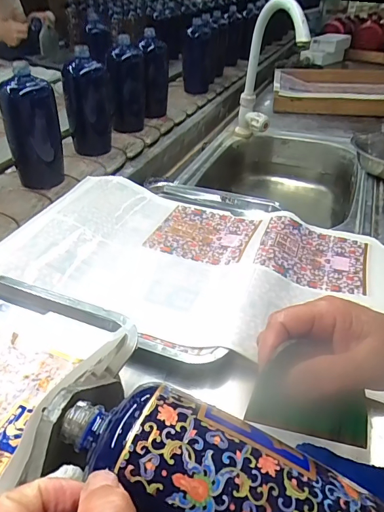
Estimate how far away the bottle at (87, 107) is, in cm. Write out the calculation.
Edges: (82, 45), (92, 157)
Actual size ~ 22.5 cm
Size in pixels = sqrt((92 - 82)**2 + (157 - 45)**2) = 112 px
Focal length ~ 390 px
Depth = focal length * actual size / size in pixels = 390 * 22.5 / 112 = 78.3 cm
